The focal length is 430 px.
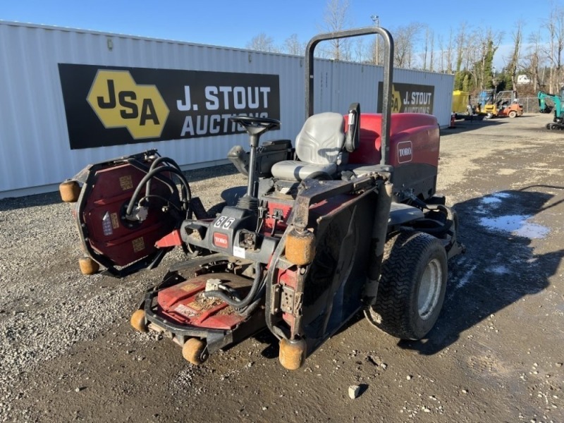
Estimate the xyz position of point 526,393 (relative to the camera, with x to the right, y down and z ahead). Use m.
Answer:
(1.38, 1.03, 2.42)

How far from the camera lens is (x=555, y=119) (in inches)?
781

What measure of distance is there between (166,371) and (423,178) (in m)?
3.07

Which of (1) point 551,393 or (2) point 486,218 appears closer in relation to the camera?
(1) point 551,393

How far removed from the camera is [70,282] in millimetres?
3859

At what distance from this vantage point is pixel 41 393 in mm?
2426

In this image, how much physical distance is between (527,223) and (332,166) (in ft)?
11.9

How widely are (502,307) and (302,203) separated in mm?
2350

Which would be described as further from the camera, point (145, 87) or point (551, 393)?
point (145, 87)

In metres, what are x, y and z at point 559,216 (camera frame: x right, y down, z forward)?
(3.78, 0.07, 5.84)

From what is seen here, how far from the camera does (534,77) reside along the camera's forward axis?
46656 mm

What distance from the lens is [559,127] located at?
1975 cm

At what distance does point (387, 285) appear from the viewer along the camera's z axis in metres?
2.67

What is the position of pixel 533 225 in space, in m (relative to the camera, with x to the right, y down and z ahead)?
(3.21, 0.18, 5.47)

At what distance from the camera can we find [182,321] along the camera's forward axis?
7.65 feet

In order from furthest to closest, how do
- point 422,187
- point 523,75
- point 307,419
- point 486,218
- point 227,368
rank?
point 523,75
point 486,218
point 422,187
point 227,368
point 307,419

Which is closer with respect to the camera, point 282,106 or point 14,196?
point 14,196

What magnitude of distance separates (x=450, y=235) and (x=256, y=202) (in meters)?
1.92

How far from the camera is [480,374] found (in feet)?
8.52

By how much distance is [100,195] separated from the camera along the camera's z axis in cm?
274

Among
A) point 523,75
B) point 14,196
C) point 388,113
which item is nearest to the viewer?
point 388,113

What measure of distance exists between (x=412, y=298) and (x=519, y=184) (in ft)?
21.9

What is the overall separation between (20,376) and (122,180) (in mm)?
1328
